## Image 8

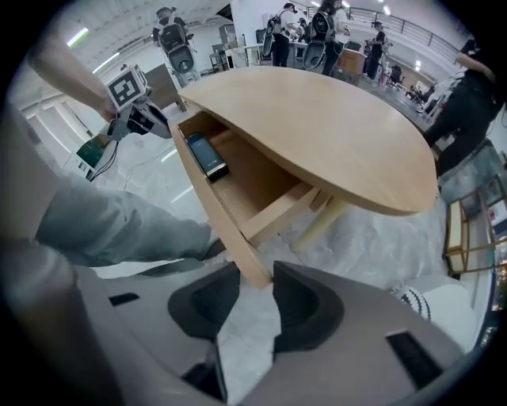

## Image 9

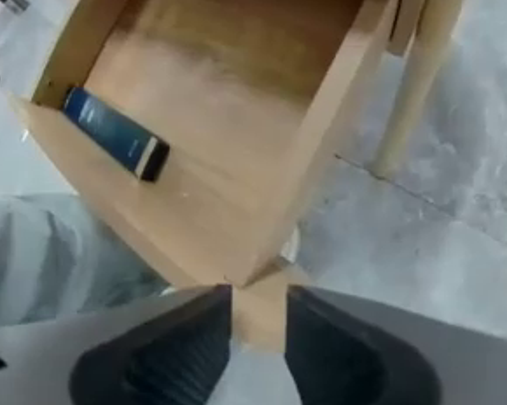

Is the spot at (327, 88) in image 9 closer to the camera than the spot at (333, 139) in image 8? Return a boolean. False
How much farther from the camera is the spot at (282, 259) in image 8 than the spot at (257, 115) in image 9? 25 centimetres
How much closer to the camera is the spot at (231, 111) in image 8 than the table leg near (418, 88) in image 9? 8 centimetres
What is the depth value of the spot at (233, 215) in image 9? 23 centimetres
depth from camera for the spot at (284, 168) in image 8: 11 centimetres
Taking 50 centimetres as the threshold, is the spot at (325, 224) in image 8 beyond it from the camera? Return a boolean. False
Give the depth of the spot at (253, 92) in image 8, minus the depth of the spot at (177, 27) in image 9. -4 centimetres
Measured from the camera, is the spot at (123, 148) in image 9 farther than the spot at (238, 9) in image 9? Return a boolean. True
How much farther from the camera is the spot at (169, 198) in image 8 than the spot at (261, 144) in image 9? 46 centimetres
